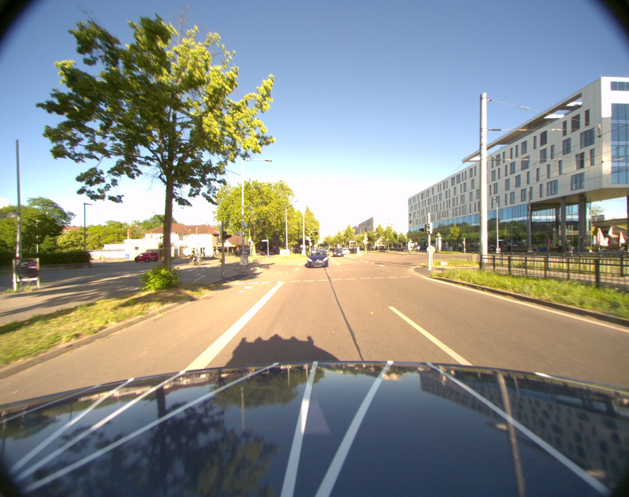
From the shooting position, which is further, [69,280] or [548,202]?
[548,202]

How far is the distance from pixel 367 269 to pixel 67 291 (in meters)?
15.6

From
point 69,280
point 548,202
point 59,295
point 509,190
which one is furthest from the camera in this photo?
point 509,190

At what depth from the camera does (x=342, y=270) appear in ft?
52.3

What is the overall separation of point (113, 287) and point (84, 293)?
1387 millimetres

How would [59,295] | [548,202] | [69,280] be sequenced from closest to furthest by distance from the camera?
[59,295]
[69,280]
[548,202]

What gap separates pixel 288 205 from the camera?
40970 millimetres

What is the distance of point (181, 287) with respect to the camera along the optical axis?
8.37 metres

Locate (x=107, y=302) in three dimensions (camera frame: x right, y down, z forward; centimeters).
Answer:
(-712, 176, 755)

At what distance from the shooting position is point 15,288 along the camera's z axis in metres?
10.2

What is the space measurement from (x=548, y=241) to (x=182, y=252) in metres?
84.7

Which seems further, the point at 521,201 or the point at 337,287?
the point at 521,201

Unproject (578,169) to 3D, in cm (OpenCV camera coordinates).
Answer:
(4623, -1426, 3879)

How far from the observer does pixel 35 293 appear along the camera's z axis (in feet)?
28.8

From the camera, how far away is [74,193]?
6801 millimetres

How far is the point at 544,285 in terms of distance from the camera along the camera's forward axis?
715cm

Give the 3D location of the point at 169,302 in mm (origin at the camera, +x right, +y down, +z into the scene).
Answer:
(-4661, 1643, 7065)

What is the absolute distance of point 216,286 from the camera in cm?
1091

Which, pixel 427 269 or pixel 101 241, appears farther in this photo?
pixel 101 241

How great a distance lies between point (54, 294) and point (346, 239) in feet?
223

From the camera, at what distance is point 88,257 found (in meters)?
21.2

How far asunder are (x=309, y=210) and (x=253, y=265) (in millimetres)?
33389

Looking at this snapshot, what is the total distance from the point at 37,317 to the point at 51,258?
20572 millimetres
